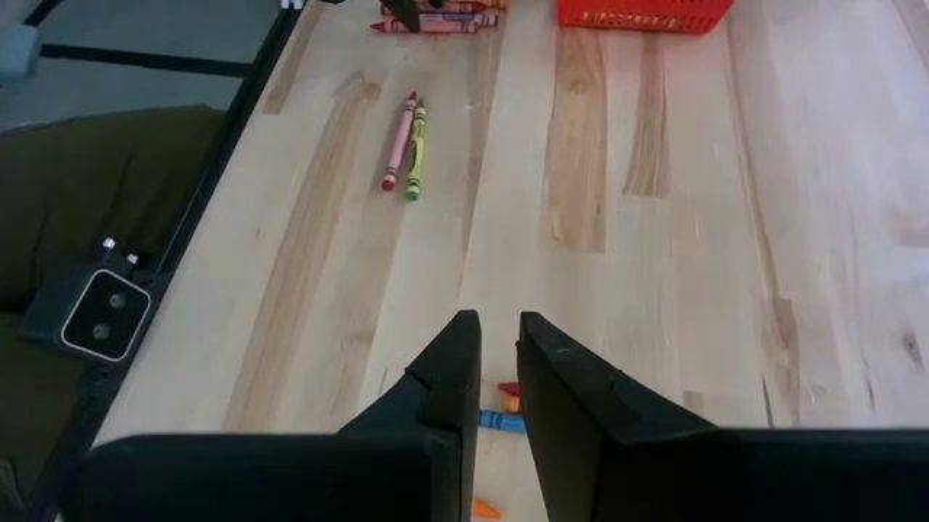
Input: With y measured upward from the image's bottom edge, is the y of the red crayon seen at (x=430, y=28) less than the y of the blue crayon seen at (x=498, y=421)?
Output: no
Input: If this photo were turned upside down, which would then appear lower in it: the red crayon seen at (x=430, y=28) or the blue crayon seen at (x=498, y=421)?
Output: the red crayon
